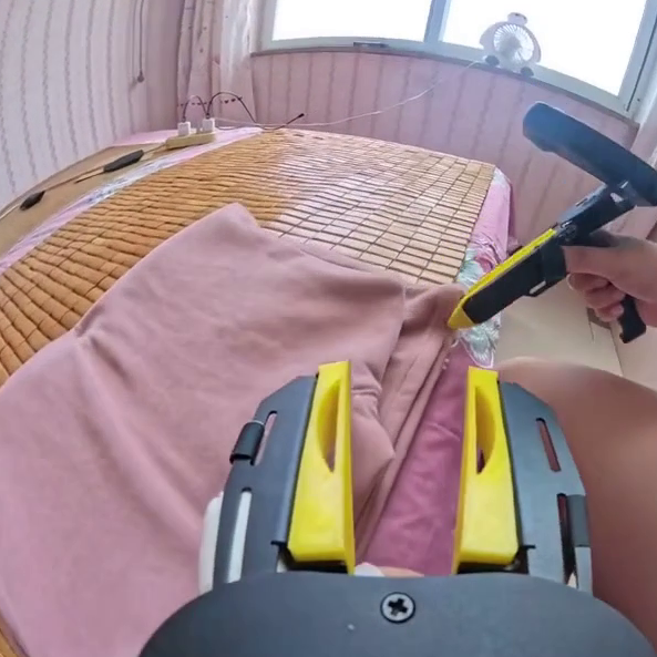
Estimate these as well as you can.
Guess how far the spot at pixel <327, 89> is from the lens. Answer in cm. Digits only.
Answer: 149.4
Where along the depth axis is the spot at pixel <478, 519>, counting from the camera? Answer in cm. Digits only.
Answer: 5.6
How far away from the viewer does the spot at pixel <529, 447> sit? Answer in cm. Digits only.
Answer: 6.9
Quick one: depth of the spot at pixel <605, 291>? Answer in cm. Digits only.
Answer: 17.1
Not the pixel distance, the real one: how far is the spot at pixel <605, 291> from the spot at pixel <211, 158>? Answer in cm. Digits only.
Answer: 99.8
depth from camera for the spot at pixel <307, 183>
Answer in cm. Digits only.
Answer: 62.6
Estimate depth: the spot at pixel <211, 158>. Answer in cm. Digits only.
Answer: 84.8
